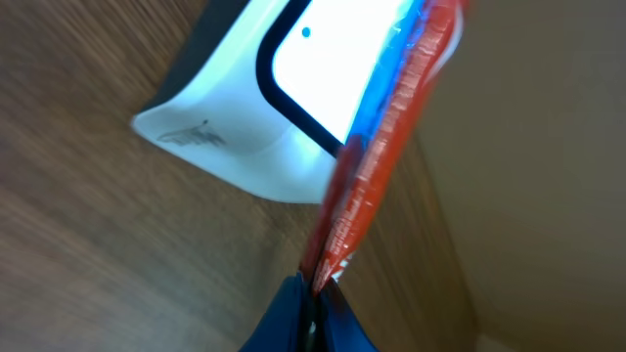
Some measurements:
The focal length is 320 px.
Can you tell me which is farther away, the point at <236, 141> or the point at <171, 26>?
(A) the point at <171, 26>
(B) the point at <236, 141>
A

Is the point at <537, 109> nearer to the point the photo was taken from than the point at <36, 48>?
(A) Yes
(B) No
B

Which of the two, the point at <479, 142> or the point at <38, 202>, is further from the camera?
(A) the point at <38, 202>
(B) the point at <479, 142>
B

